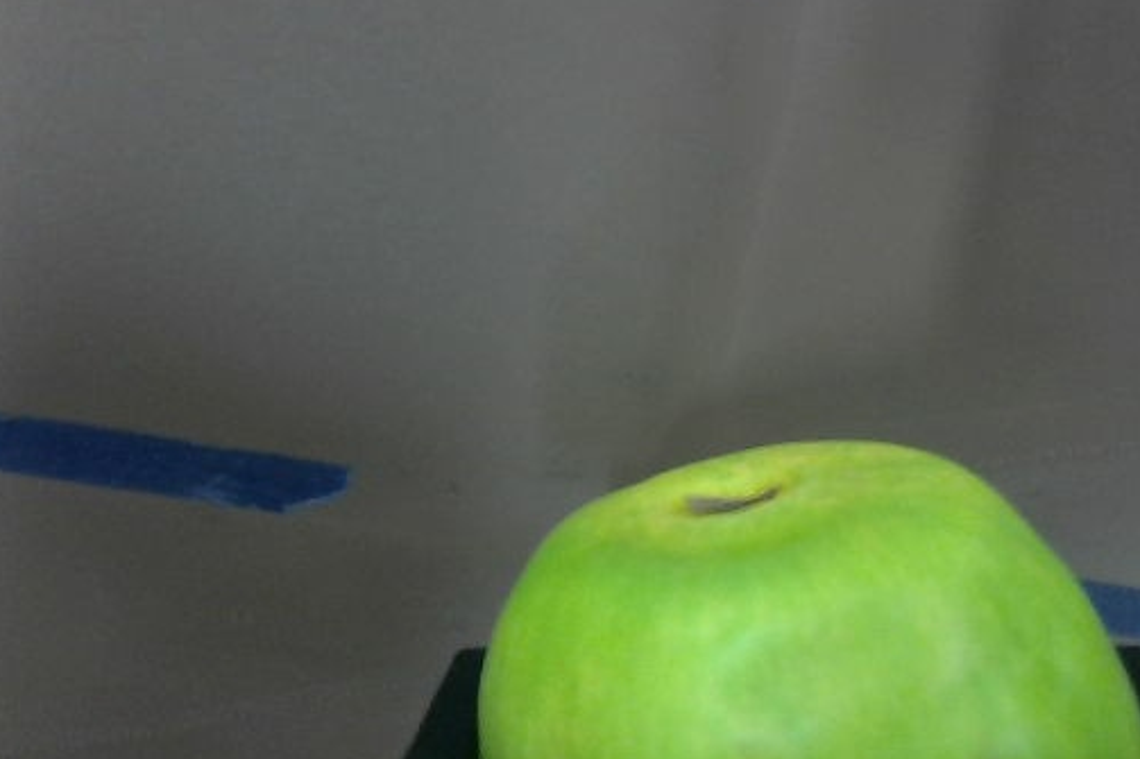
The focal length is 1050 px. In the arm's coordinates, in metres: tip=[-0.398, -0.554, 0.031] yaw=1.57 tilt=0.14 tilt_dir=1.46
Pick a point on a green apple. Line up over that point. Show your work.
Green apple: pixel (787, 642)
Where the gripper would land: (759, 594)
Offset right in the image ≈ -0.008 m (measured in the arm's xy plane; from this camera angle, the point appears right of the landing spot)
Offset up in the image ≈ 0.019 m (measured in the arm's xy plane; from this camera angle, the point appears below the landing spot)
Image right, in the arm's axes = (cos(yaw), sin(yaw)) = (cos(1.57), sin(1.57)) = (0.001, 1.000)
Image up, in the arm's axes = (-sin(yaw), cos(yaw)) = (-1.000, 0.001)
Move = offset right × image right + offset up × image up = -0.008 × (0.001, 1.000) + 0.019 × (-1.000, 0.001) = (-0.019, -0.008) m
Goal = tip + move = (-0.398, -0.554) + (-0.019, -0.008) = (-0.417, -0.562) m
Distance to move = √((-0.019)² + (-0.008)²) = 0.021 m
Lined up before moving (within 0.02 m)? 0.021 ≥ 0.02, so no
